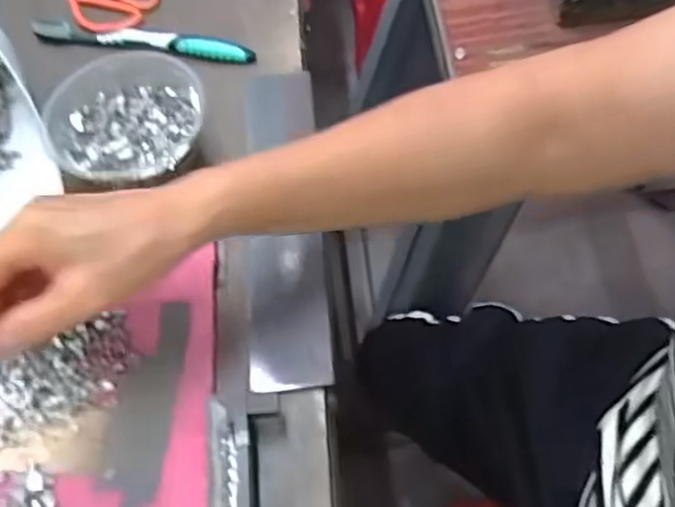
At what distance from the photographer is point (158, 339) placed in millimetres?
417

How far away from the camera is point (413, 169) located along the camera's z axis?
1.243ft

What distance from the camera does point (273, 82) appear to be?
529 mm

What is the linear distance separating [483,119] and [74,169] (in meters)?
0.257

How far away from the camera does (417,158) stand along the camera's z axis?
37.8 centimetres

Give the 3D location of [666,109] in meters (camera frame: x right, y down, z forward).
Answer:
(0.158, -0.069, 0.344)

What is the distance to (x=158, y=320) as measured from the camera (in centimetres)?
42.0

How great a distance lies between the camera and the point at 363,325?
0.995 metres

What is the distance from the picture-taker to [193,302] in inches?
16.75

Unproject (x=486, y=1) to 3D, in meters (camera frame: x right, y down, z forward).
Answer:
(0.128, -0.216, 0.614)

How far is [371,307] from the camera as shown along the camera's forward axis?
0.965m

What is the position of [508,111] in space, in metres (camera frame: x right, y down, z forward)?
(0.088, -0.073, 0.370)

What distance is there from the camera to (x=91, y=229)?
0.335 metres

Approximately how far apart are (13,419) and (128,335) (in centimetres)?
7.8
